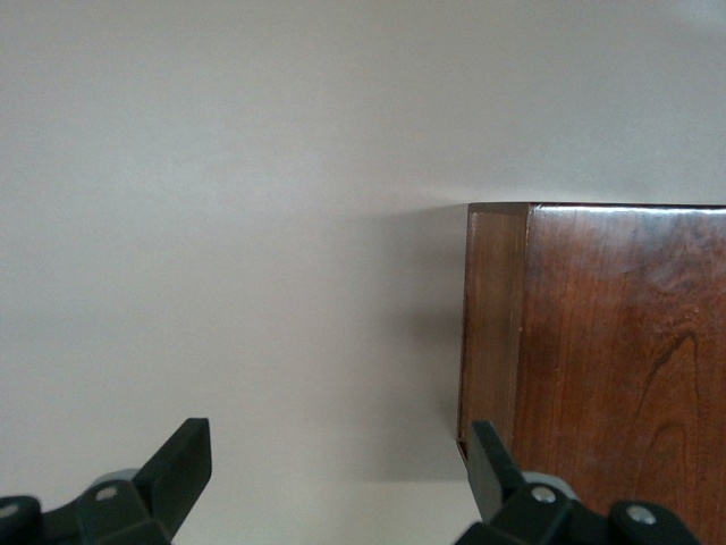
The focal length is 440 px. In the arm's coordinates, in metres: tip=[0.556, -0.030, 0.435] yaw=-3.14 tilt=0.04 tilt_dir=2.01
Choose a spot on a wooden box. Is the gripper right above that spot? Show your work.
Wooden box: at (593, 351)
Spot straight below the gripper: (354, 283)
Gap right in the image ≈ 0.222 m
Gap up in the image ≈ -0.039 m
Image right, in the arm's axes = (cos(yaw), sin(yaw)) = (cos(-3.14), sin(-3.14)) = (-1.000, -0.002)
Image up, in the arm's axes = (-sin(yaw), cos(yaw)) = (0.002, -1.000)
Move = gap right · image right + gap up · image up = 0.222 · (-1.000, -0.002) + (-0.039) · (0.002, -1.000) = (-0.222, 0.039) m
New position = tip + move = (0.556, -0.030) + (-0.222, 0.039) = (0.334, 0.009) m
Distance to move = √((-0.222)² + 0.039²) = 0.225 m
Lined up (within 0.02 m)? 0.225 ≥ 0.02, so no
